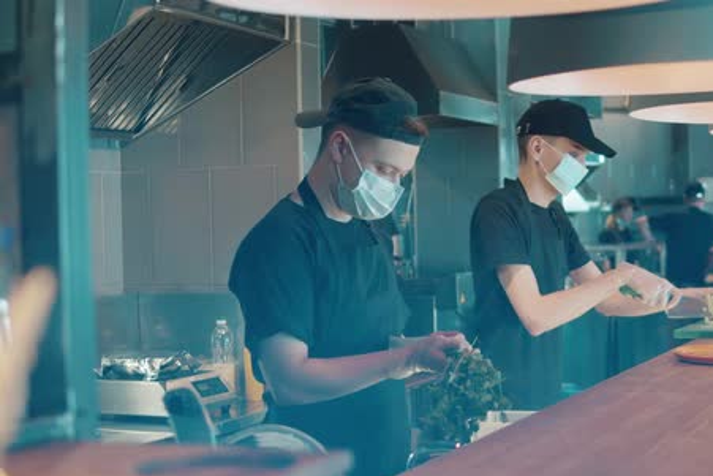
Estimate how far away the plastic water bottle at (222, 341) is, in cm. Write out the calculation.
Opposite edges: (222, 318), (222, 363)
Physical size ≈ 18.8 cm
Apparent size = 363 - 318 = 45 px
Focal length ≈ 1080 px
Distance = focal length · physical size / apparent size = 1080 · 18.8 / 45 = 451.2 cm
